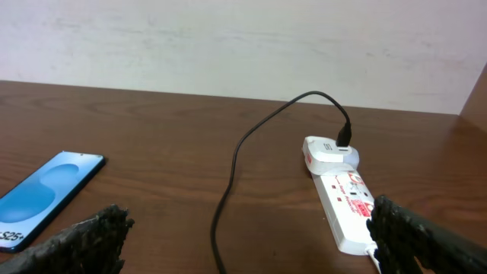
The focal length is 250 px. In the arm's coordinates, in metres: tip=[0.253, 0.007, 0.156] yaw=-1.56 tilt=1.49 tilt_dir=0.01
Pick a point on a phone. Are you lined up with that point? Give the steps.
Phone: pixel (33, 202)
Spot straight below the gripper: below the picture
Error right in the picture ≈ -0.234 m
Error up in the picture ≈ 0.140 m
Picture right, in the arm's axes = (cos(yaw), sin(yaw)) = (cos(-1.56), sin(-1.56)) = (0.011, -1.000)
Picture up, in the arm's axes = (-sin(yaw), cos(yaw)) = (1.000, 0.011)
Move = error right × picture right + error up × picture up = -0.234 × (0.011, -1.000) + 0.140 × (1.000, 0.011) = (0.137, 0.236) m
New position = tip + move = (0.253, 0.007) + (0.137, 0.236) = (0.390, 0.243) m
Length of the move = √(0.137² + 0.236²) = 0.273 m
Lined up (within 0.02 m)? 0.273 ≥ 0.02, so no
